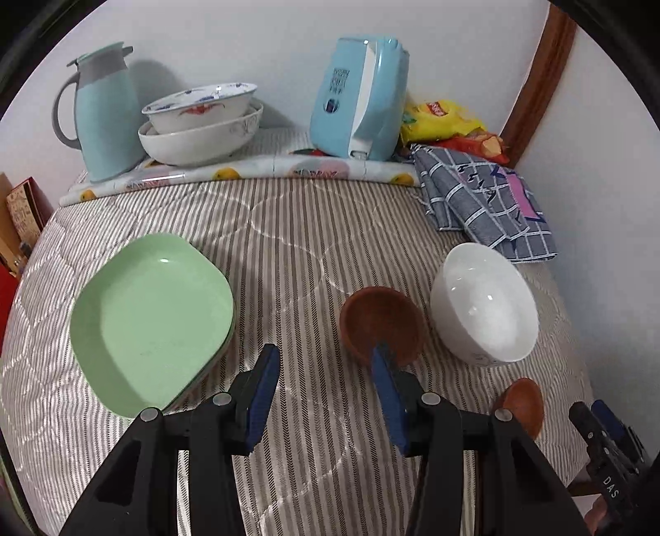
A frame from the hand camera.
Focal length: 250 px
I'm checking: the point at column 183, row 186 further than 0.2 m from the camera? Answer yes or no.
yes
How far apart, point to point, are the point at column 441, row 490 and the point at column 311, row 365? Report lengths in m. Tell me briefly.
Looks like 0.159 m.
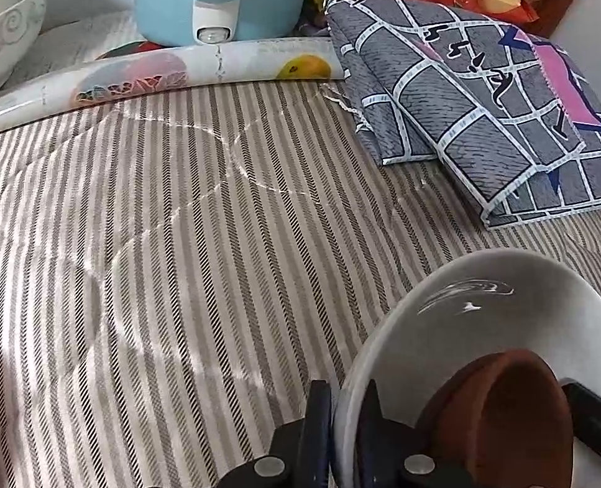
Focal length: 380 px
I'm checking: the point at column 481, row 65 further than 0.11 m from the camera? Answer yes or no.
yes
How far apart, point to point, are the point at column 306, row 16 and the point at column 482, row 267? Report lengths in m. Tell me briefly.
Looks like 0.291 m.
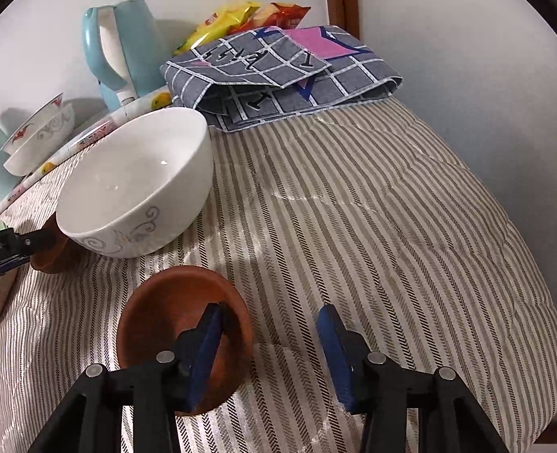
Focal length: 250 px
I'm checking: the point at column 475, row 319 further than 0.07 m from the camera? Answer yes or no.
yes
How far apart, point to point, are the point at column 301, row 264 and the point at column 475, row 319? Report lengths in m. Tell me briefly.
Looks like 0.118 m.
